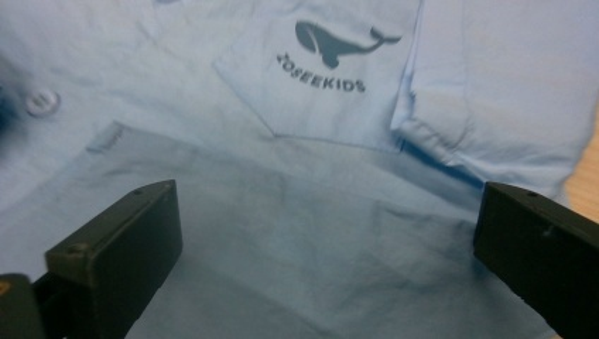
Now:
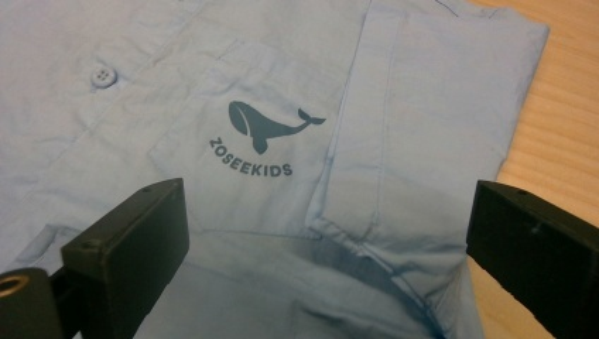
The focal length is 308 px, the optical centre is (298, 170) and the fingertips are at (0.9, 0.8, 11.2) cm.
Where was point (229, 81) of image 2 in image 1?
[296, 1]
